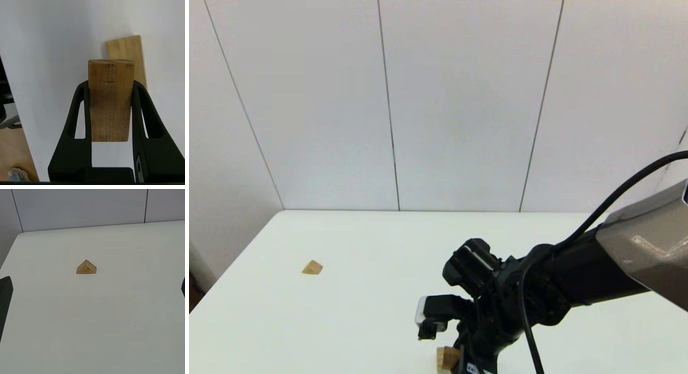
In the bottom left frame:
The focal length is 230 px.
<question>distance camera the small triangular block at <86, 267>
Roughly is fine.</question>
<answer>538 millimetres</answer>
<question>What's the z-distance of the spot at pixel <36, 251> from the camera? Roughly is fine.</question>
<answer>634 millimetres</answer>
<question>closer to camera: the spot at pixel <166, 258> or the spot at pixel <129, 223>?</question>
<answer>the spot at pixel <166, 258></answer>
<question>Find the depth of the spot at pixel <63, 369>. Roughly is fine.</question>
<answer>345 millimetres</answer>
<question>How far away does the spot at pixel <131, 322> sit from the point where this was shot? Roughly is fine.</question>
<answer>416 millimetres</answer>
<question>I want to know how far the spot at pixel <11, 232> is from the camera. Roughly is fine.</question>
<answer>752 millimetres</answer>
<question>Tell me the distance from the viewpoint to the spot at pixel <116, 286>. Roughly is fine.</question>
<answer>499 millimetres</answer>
